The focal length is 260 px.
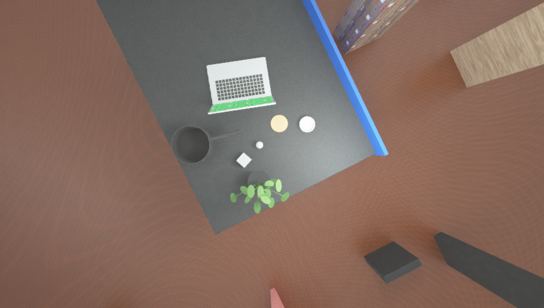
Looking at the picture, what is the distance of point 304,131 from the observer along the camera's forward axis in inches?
57.93

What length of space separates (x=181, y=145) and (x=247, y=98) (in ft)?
1.488

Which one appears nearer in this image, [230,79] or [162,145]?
[230,79]

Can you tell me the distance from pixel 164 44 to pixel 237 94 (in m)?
0.487

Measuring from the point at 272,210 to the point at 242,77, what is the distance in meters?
1.302

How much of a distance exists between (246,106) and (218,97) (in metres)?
0.260

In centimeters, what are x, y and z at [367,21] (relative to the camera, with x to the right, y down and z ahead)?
(65.9, -91.1, 180.2)

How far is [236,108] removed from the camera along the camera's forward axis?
1.273m

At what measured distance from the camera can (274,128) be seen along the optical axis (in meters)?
1.480

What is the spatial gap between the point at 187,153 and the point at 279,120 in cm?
54.7

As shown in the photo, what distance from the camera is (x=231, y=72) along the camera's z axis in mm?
1458

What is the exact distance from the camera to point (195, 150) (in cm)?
146.4

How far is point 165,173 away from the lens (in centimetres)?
230.9

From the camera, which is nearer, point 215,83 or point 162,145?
point 215,83

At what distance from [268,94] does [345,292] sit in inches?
77.79

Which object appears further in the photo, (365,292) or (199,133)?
(365,292)

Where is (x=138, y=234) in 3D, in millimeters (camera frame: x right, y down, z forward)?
(-1172, 709, 2308)

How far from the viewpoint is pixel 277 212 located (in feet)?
7.727

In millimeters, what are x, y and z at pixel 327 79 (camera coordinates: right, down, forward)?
(316, -422, 1492)

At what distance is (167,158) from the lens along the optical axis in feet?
7.570

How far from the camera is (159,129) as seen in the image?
90.57 inches
